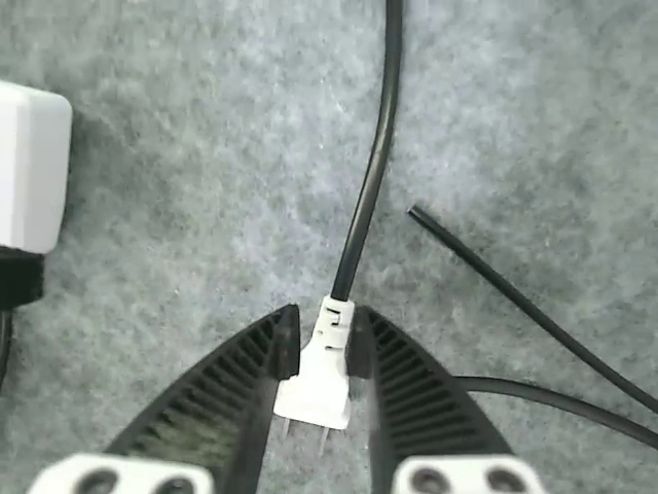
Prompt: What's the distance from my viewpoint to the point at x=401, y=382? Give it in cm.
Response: Approx. 10.0 centimetres

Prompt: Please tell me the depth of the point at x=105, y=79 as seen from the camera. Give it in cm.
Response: Approx. 16.1 centimetres

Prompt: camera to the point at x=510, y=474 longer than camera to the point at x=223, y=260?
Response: No

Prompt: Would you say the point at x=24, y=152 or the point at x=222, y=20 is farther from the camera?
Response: The point at x=222, y=20

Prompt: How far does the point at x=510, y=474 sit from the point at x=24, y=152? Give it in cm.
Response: Approx. 14.7 centimetres

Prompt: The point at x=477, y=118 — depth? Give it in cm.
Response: Approx. 14.7 centimetres

